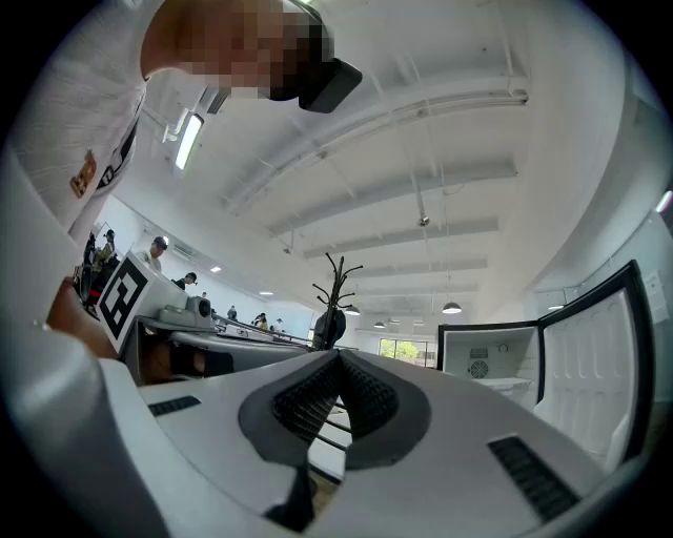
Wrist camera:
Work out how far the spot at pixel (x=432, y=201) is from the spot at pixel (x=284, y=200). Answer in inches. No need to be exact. Straight line: 138 in.
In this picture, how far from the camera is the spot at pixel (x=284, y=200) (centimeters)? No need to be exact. Close to 378 cm.
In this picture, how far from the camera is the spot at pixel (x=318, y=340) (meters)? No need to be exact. Roughly 1.18 m from the viewpoint.
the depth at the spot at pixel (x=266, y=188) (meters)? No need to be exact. Estimated at 3.33 m.
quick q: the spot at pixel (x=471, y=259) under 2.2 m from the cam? Nope
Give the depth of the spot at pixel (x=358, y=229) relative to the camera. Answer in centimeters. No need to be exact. I'd estimate 423 cm.
